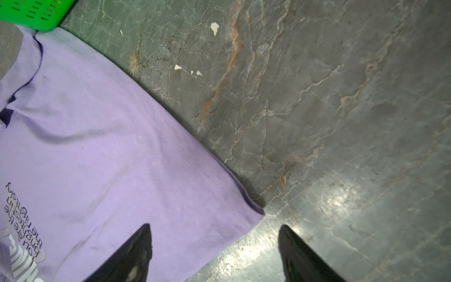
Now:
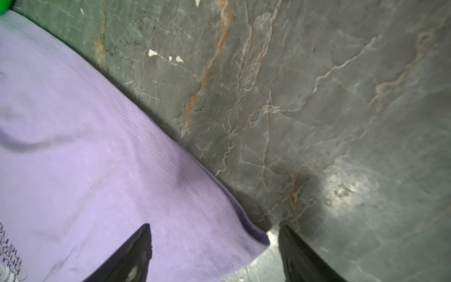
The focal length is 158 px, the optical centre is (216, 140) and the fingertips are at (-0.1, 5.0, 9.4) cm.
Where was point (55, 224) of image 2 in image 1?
[80, 207]
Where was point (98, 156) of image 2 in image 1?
[126, 147]
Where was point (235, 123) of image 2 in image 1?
[240, 122]
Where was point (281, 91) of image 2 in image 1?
[275, 100]
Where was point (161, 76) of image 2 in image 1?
[183, 85]
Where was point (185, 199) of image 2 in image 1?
[199, 182]
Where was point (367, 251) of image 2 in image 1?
[337, 219]
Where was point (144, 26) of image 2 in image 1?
[172, 47]
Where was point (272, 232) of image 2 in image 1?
[267, 207]
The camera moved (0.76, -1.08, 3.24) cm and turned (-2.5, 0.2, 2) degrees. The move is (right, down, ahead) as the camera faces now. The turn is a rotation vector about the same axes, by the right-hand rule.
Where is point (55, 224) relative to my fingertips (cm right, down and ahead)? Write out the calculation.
Match in image 1: (80, 207)
Lens distortion: small
With the camera's turn undone = (80, 207) rotated by (2.5, -0.2, -2) degrees = (84, 204)
Shift in x = 84 - 55 = 29 px
Pixels from centre = 84 - 216 = -132 px
Depth = (focal length * move right - pixels from centre * move ahead) / shift = (158 * 0.76 - (-132) * 3.24) / 29 = (120.08 - (-427.68)) / 29 = 547.76 / 29 = 18.9 cm
Right of the camera ~ -19.2 cm
Down from the camera ~ 9.4 cm
Offset = (right, down, depth) - fingertips = (-19.2, 9.4, 18.9) - (-0.1, 5.0, 9.4) = (-19.1, 4.4, 9.5) cm
Between the fingers? no
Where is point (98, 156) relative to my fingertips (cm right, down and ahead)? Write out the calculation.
Match in image 1: (126, 147)
Lens distortion: small
With the camera's turn undone = (126, 147) rotated by (2.5, -0.2, -2) degrees = (126, 143)
Shift in x = 126 - 98 = 28 px
Pixels from centre = 126 - 216 = -90 px
Depth = (focal length * move right - pixels from centre * move ahead) / shift = (158 * 0.76 - (-90) * 3.24) / 28 = (120.08 - (-291.6)) / 28 = 411.68 / 28 = 14.7 cm
Right of the camera ~ -10.9 cm
Down from the camera ~ 1.3 cm
Offset = (right, down, depth) - fingertips = (-10.9, 1.3, 14.7) - (-0.1, 5.0, 9.4) = (-10.8, -3.7, 5.3) cm
Between the fingers? no
